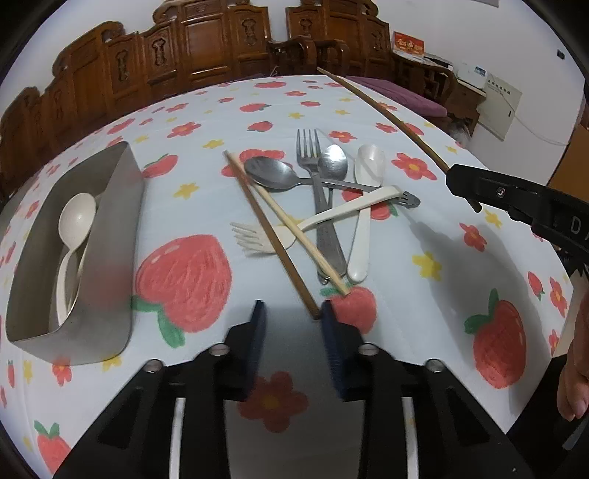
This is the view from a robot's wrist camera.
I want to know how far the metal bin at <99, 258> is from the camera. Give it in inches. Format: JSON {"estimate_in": 3.9}
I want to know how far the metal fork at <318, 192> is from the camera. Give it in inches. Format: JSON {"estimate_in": 7.4}
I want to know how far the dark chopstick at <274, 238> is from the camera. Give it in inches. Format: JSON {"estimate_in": 6.3}
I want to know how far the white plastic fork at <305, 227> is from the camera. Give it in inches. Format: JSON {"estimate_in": 6.6}
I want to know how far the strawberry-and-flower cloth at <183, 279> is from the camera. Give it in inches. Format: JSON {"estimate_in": 5.6}
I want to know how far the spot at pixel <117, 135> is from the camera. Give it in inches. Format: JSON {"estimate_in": 12.9}
